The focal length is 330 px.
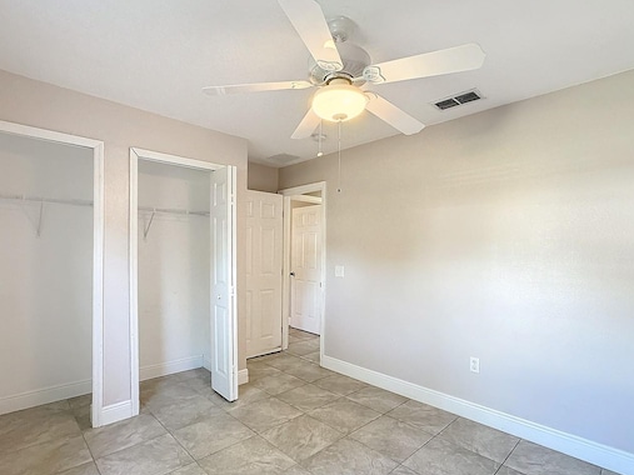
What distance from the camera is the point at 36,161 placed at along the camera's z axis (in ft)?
10.1

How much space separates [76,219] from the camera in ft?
10.7

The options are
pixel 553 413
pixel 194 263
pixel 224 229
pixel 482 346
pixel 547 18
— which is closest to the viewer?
pixel 547 18

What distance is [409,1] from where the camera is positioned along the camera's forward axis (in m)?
1.61

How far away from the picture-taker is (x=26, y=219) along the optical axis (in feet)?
9.89

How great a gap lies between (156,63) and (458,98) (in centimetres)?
208

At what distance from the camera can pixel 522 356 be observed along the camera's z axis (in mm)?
2436

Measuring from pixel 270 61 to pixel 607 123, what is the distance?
7.26 feet

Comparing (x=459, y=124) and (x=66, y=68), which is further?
(x=459, y=124)

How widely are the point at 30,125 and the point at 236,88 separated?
5.75 ft

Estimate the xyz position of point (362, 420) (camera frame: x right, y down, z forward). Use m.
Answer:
(0.38, 1.54, 2.67)

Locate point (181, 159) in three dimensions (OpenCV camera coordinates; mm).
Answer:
(-1213, -693, 3117)

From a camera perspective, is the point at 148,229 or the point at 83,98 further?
the point at 148,229

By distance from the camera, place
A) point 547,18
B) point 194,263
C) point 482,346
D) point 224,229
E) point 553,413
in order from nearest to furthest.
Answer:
point 547,18
point 553,413
point 482,346
point 224,229
point 194,263

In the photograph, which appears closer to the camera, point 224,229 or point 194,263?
point 224,229

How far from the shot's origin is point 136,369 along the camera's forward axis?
9.22 feet

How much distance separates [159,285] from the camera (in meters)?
3.73

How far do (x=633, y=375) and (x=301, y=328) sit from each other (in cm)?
455

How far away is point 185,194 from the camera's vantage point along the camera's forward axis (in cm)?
391

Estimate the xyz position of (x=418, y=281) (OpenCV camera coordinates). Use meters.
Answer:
(0.98, 0.44, 3.13)

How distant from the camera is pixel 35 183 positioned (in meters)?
3.06

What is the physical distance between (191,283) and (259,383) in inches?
55.6

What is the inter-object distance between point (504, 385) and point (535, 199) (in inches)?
57.8
